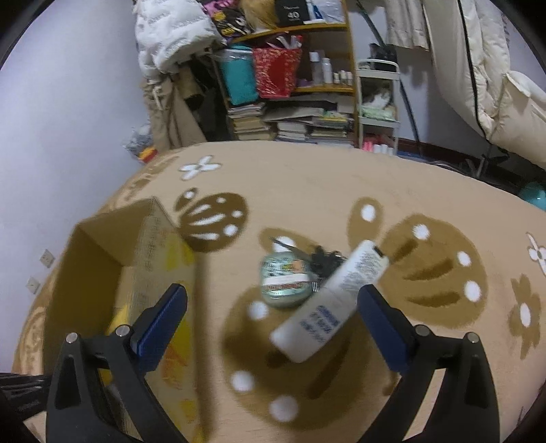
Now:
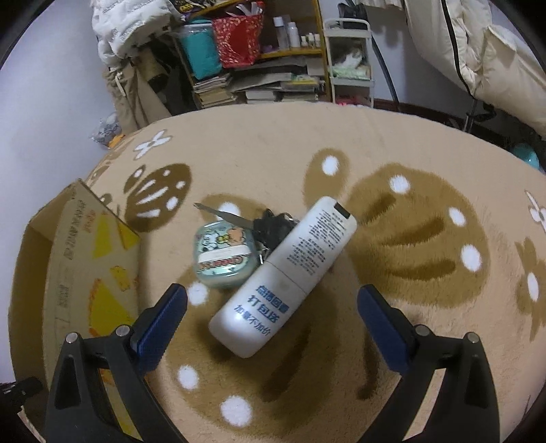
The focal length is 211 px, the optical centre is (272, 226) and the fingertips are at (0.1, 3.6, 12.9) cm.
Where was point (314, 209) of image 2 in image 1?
[358, 249]
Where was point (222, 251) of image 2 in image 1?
[286, 277]
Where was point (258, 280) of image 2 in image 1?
[317, 301]
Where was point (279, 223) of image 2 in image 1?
[332, 259]
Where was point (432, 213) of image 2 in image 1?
[445, 256]
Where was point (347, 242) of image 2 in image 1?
[381, 276]
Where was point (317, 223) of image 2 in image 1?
[361, 260]
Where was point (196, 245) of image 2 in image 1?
[260, 270]
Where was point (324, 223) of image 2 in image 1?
[365, 260]
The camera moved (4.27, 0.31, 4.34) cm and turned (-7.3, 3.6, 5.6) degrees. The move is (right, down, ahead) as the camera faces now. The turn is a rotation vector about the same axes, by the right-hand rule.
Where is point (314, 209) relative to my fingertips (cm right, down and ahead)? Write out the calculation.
In image 1: (358, 249)
Lens distortion: too large to triangulate
Depth ≈ 16.2 cm
Right of the camera = (x - centre x) * depth / focal length = (314 - 272) * 16.2 / 211 = 3.2 cm
Down from the camera = (y - centre y) * depth / focal length = (209 - 226) * 16.2 / 211 = -1.3 cm
Offset = (right, down, depth) - fingertips = (3.2, -1.3, 16.2) - (0.1, 3.6, 12.9) = (3.1, -4.9, 3.3) cm
Between the fingers? no
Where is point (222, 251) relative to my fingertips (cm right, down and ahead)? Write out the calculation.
In image 1: (286, 277)
Lens distortion: small
With the camera's turn undone = (286, 277) rotated by (7.3, -3.6, -5.6) degrees = (276, 248)
Parallax in x = 276 - 222 = 54 px
Pixels from centre = 276 - 272 = 4 px
Depth = (focal length * move right - pixels from centre * move ahead) / parallax = (211 * 4.27 - 4 * 4.34) / 54 = (900.97 - 17.36) / 54 = 883.61 / 54 = 16.4 cm
Right of the camera = (x - centre x) * depth / focal length = (222 - 272) * 16.4 / 211 = -3.9 cm
Down from the camera = (y - centre y) * depth / focal length = (251 - 226) * 16.4 / 211 = 1.9 cm
Offset = (right, down, depth) - fingertips = (-3.9, 1.9, 16.4) - (0.1, 3.6, 12.9) = (-4.0, -1.7, 3.5) cm
Between the fingers? no
